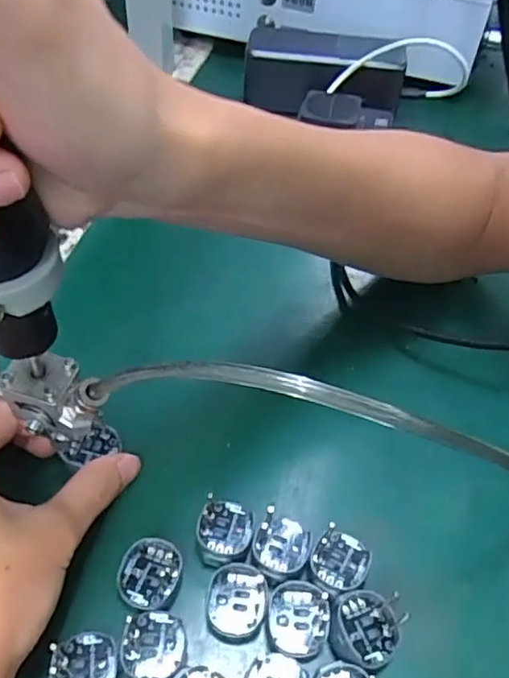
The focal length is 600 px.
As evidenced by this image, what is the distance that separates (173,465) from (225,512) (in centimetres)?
3.7

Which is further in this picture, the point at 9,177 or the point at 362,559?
the point at 362,559

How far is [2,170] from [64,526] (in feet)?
0.48

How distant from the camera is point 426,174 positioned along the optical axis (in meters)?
0.28

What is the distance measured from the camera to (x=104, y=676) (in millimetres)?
223

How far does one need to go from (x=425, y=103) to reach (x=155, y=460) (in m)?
0.40

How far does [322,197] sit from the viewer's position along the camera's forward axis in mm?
238

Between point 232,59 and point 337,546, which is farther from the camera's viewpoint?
point 232,59

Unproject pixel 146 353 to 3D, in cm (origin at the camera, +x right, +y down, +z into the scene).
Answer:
(-6.3, 0.8, 35.2)

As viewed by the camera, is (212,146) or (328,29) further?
(328,29)

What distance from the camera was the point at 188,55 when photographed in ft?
1.92

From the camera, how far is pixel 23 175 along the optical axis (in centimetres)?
14.3

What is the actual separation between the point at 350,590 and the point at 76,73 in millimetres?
213

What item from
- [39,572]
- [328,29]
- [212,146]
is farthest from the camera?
[328,29]

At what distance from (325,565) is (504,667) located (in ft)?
0.27

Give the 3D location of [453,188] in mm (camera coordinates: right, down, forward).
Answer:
(96, -73, 294)

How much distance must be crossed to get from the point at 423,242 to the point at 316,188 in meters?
0.08

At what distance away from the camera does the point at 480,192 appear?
30.8cm

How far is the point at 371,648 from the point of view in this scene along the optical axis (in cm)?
23.2

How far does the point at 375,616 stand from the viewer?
0.794ft

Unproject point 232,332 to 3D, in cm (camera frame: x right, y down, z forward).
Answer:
(-1.4, -0.4, 37.1)

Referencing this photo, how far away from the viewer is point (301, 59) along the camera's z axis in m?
0.49

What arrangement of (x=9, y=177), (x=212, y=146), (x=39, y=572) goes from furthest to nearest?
(x=39, y=572), (x=212, y=146), (x=9, y=177)
